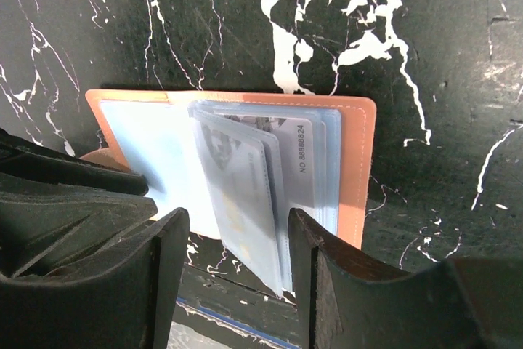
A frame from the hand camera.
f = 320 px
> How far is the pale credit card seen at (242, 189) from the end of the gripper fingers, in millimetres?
18
